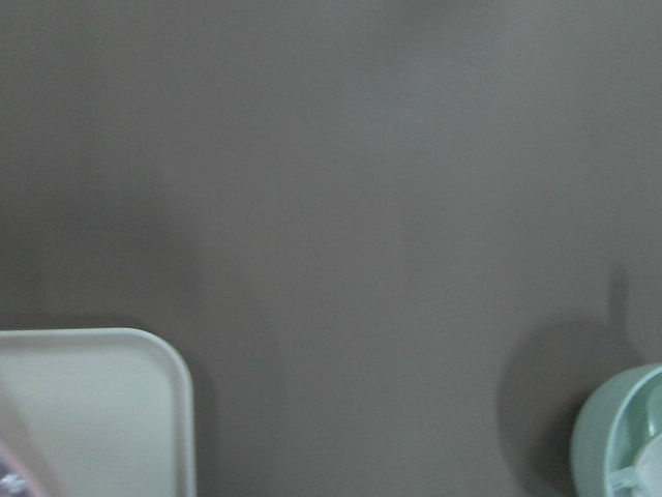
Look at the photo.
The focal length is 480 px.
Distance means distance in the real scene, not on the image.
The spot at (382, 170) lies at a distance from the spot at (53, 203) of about 0.194 metres.
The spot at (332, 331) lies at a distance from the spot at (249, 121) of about 0.138 metres.
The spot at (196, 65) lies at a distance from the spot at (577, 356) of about 0.321 metres.
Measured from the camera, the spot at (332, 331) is 0.294 metres away.
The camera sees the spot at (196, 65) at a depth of 0.288 metres.
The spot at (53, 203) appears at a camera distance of 0.260 metres.
